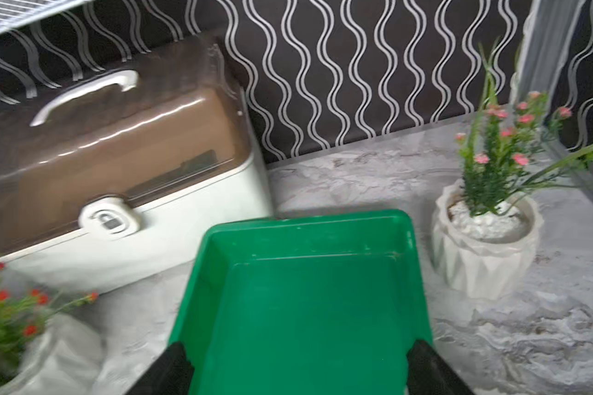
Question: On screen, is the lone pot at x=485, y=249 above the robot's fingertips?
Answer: Yes

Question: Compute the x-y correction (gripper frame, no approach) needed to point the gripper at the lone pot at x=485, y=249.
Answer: Right by 158 mm, then down by 78 mm

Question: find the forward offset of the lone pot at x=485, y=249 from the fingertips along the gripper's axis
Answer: 155 mm

